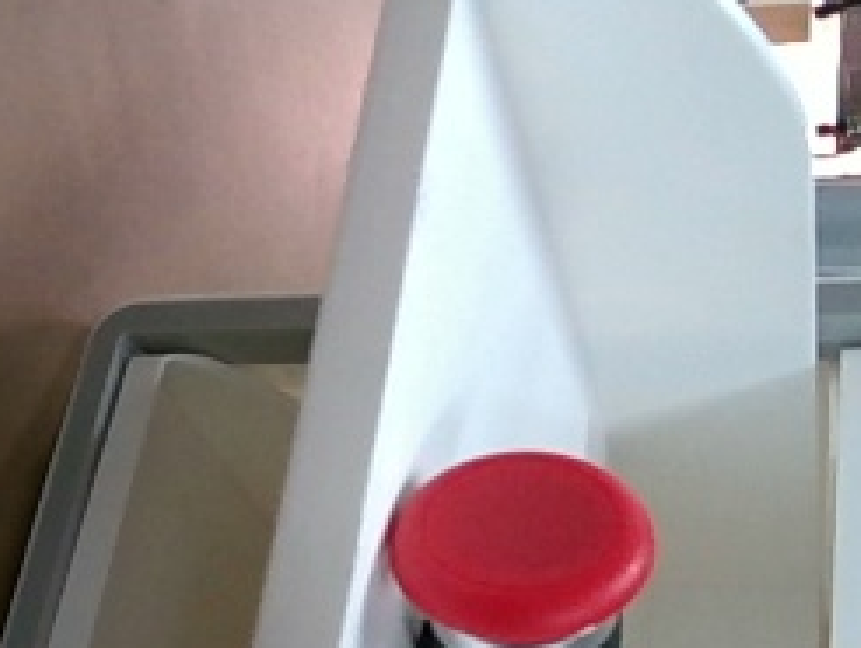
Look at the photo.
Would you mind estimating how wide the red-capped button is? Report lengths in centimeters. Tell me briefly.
The width across the red-capped button works out to 3.9cm.
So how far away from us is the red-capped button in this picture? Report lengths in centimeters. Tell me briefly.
The depth of the red-capped button is 20.1cm.
